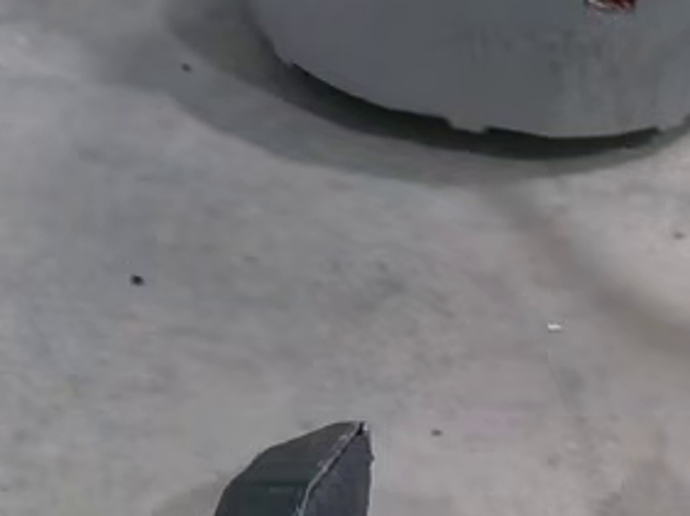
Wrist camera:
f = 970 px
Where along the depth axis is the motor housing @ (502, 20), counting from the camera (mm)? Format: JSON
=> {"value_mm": 142}
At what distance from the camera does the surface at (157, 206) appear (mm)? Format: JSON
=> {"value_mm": 142}
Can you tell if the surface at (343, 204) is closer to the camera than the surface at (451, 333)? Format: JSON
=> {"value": false}
